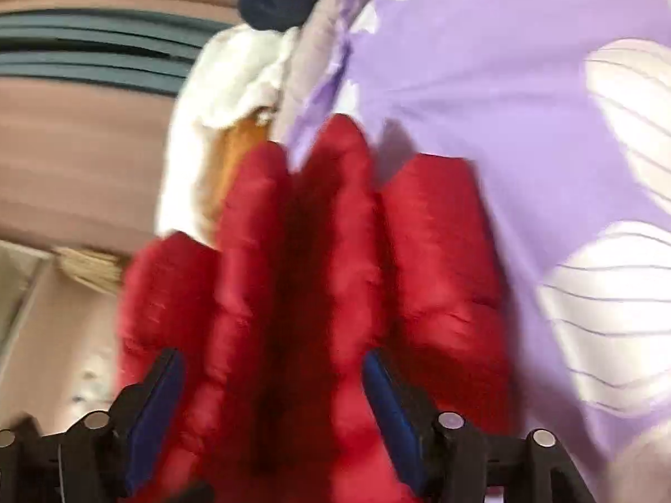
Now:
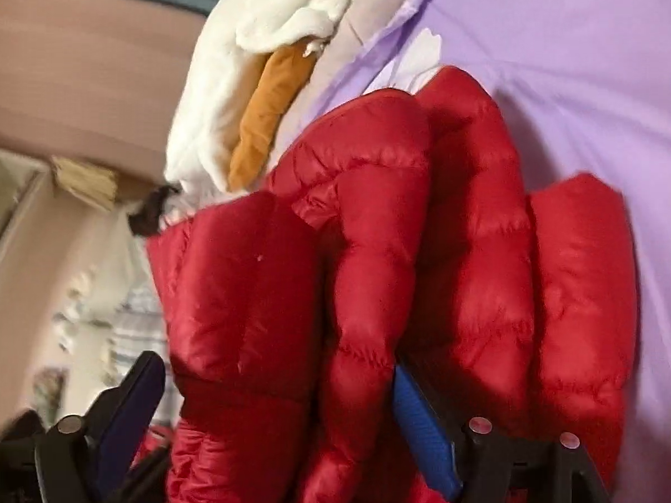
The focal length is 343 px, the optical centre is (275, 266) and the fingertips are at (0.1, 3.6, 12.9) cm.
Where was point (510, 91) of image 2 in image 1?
[396, 116]
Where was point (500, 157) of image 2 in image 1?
[358, 170]
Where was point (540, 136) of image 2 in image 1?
[412, 145]
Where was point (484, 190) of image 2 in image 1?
[346, 197]
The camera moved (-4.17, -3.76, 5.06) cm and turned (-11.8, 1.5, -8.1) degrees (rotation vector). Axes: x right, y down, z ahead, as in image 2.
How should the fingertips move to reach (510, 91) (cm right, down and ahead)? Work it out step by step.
Same point in image 1: (396, 116)
Lens distortion: too large to triangulate
Depth ≈ 16.2 cm
Right of the camera ≈ 15.2 cm
Down from the camera ≈ -11.3 cm
From the fingertips = (right, down, depth) − fingertips = (15.2, -11.3, 16.2) − (0.1, 3.6, 12.9) = (15.1, -14.9, 3.3) cm
Between the fingers? no
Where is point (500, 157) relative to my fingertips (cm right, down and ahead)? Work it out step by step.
Same point in image 1: (358, 170)
Lens distortion: too large to triangulate
Depth ≈ 11.1 cm
Right of the camera ≈ 9.0 cm
Down from the camera ≈ -4.4 cm
From the fingertips = (right, down, depth) − fingertips = (9.0, -4.4, 11.1) − (0.1, 3.6, 12.9) = (8.9, -8.0, -1.8) cm
Between the fingers? no
